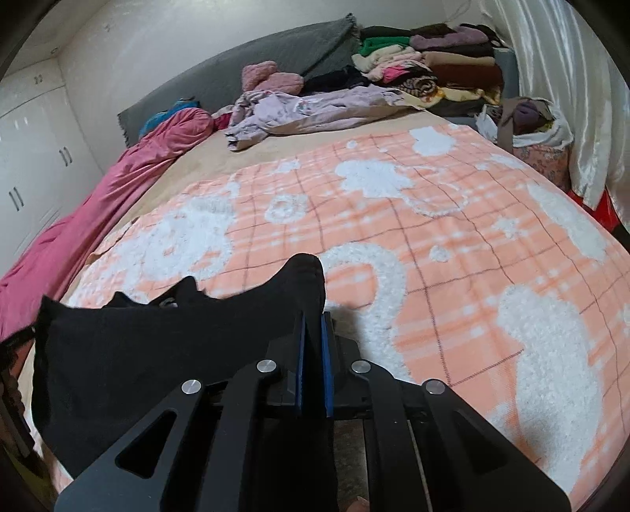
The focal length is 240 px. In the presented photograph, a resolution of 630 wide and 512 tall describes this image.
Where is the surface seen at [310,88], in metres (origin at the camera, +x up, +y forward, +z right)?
(1.115, 1.296, -0.019)

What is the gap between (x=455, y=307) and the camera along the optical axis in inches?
5.82

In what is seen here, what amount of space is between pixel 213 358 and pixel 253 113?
2.846 feet

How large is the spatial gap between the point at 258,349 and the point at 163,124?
155.8 centimetres

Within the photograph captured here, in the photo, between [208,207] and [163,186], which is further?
[163,186]

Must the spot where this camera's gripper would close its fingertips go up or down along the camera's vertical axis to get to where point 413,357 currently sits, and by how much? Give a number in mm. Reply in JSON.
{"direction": "down", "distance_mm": 25}

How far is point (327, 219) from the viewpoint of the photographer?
10.50 inches

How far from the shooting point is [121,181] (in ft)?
2.251

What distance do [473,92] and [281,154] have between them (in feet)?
4.300

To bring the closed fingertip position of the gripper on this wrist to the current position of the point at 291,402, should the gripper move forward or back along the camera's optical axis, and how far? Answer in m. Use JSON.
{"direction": "back", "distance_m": 0.069}

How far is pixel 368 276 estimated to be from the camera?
0.192 metres

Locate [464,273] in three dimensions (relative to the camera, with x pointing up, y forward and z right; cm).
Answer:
(-1.2, 16.6, 12.0)

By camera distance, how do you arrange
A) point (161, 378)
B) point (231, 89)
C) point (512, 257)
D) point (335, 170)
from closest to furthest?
point (161, 378), point (512, 257), point (335, 170), point (231, 89)

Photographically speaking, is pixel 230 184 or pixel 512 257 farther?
pixel 230 184

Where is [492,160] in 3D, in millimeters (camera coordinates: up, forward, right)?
(153, 276, 279)

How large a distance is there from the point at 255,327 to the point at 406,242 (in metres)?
0.147

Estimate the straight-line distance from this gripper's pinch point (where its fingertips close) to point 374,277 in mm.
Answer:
80

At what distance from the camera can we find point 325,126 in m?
0.565

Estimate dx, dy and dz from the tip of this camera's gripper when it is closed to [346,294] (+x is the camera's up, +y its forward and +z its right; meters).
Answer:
(0.009, 0.057, 0.025)

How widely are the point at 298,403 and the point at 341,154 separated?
42.0 centimetres

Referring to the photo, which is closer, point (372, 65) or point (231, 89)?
point (372, 65)

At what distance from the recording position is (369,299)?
0.175m

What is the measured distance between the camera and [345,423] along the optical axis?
11.5 centimetres

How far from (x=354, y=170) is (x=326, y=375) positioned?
1.064ft

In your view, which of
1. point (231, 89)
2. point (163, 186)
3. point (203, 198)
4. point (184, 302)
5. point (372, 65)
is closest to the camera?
point (184, 302)

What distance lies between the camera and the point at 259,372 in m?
0.070

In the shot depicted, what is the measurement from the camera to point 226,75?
1348mm
